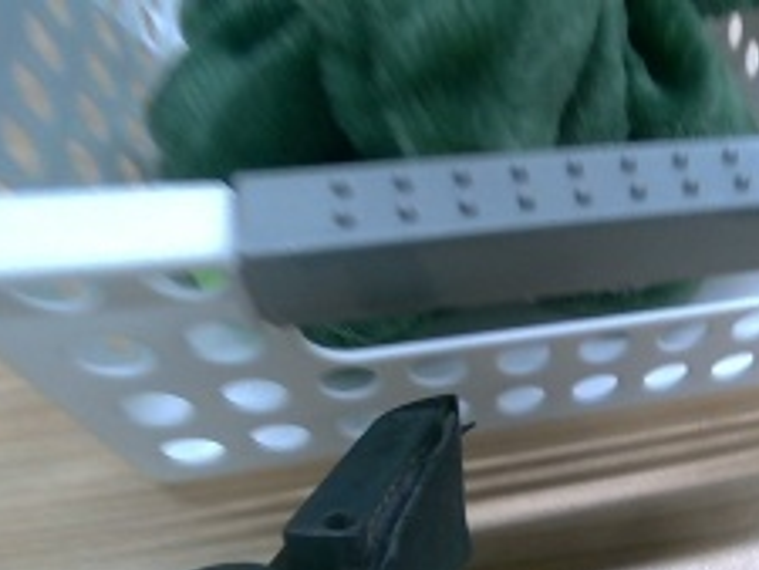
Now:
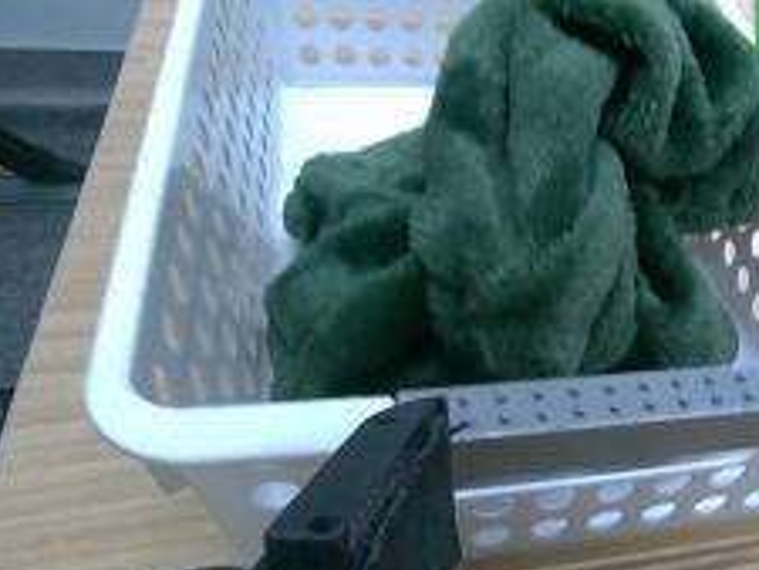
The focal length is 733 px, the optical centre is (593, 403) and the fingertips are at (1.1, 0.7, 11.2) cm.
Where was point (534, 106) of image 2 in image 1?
out of view
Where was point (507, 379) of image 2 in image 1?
[416, 156]
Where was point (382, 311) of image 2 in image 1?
[272, 107]
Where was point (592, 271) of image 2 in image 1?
[554, 16]
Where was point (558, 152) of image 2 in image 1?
out of view
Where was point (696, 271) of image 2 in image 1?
[709, 46]
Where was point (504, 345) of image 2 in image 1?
[428, 130]
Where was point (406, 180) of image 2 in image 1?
out of view
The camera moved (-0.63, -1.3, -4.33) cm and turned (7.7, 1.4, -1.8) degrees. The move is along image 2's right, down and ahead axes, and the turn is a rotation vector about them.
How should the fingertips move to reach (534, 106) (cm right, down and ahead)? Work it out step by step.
Same point in image 1: out of view, so can't triangulate
Depth by eye: about 15.5 cm
Right of the camera = (x - centre x) * depth / focal length = (534 - 593) * 15.5 / 733 = -1.2 cm
Down from the camera = (y - centre y) * depth / focal length = (106 - 403) * 15.5 / 733 = -6.3 cm
From the fingertips = (right, down, depth) - fingertips = (-1.2, -6.3, 15.5) - (1.1, 0.7, 11.2) = (-2.3, -7.0, 4.3) cm
Between the fingers? no
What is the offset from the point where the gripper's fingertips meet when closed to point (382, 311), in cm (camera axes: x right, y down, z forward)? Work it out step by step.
Same point in image 1: (272, 107)
Lens distortion: small
With the camera's turn undone = (272, 107) rotated by (-7.7, -1.4, 1.8) degrees = (273, 204)
Parallax in x = 273 - 382 = -109 px
Pixels from centre = 273 - 593 = -320 px
Depth = (focal length * move right - pixels from centre * move ahead) / parallax = (733 * (-0.63) - (-320) * (-4.33)) / (-109) = (-461.79 - 1385.6) / (-109) = -1847.39 / (-109) = 16.9 cm
Right of the camera = (x - centre x) * depth / focal length = (382 - 593) * 16.9 / 733 = -4.9 cm
Down from the camera = (y - centre y) * depth / focal length = (311 - 403) * 16.9 / 733 = -2.1 cm
From the fingertips = (right, down, depth) - fingertips = (-4.9, -2.1, 16.9) - (1.1, 0.7, 11.2) = (-6.0, -2.8, 5.7) cm
Between the fingers? no
